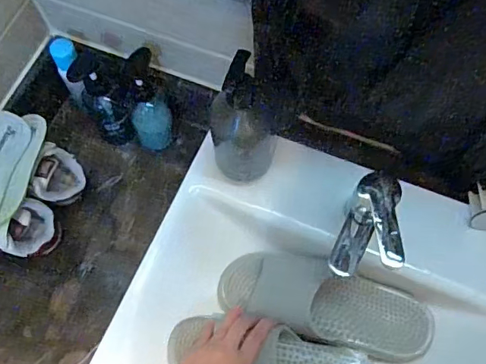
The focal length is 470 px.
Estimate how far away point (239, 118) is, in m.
0.484
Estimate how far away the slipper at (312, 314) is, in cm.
58.1
